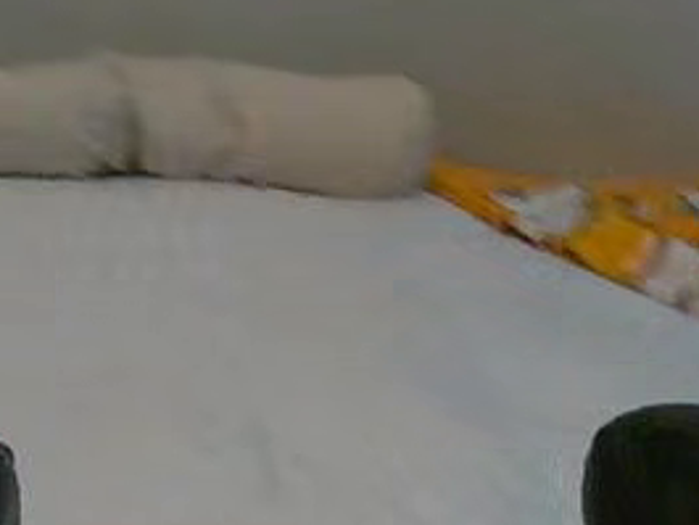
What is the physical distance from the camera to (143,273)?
87.4 centimetres

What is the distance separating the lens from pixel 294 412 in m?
0.64

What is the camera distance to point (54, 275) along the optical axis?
842mm

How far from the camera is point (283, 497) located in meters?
0.53

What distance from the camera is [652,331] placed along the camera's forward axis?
0.89 metres

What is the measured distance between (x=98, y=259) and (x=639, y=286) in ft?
1.57

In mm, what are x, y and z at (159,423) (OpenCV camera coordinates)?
(-108, 91, 599)

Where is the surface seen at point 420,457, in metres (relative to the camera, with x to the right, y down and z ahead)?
(0.039, 0.109, 0.601)

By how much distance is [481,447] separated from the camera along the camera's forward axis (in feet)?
2.06

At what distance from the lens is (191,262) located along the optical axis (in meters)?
0.91

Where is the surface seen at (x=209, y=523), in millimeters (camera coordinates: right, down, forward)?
(-66, 124, 499)

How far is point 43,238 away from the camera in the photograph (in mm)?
927

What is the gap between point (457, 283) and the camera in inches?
37.28
